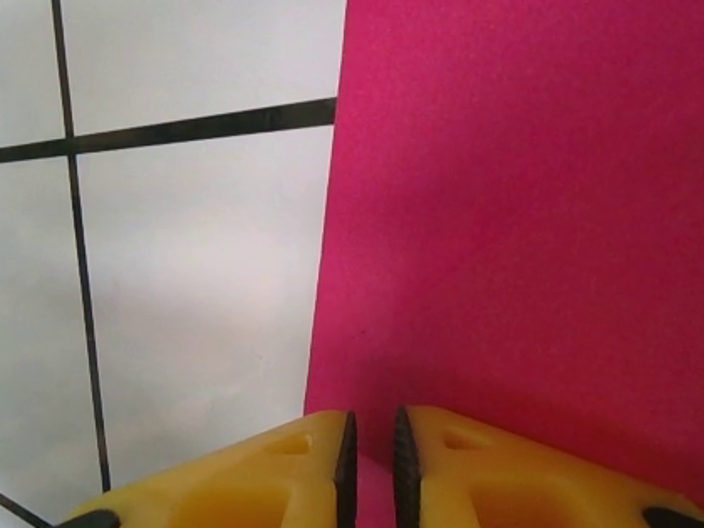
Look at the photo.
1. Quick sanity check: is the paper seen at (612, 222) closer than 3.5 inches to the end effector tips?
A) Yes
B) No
A
